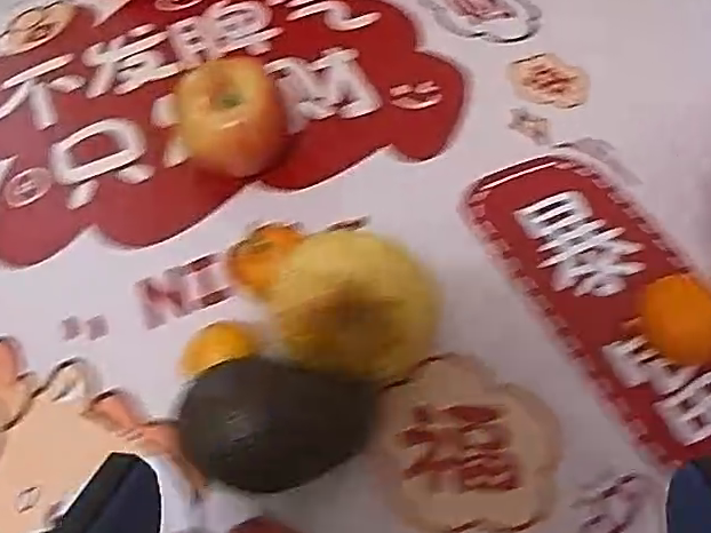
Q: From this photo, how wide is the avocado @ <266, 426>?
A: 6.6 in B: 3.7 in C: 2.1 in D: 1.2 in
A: C: 2.1 in
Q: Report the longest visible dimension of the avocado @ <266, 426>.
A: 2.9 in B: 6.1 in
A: A: 2.9 in
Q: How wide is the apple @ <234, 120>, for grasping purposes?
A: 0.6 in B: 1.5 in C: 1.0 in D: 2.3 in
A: D: 2.3 in
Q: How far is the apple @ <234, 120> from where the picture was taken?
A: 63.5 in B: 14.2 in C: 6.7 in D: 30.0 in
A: B: 14.2 in
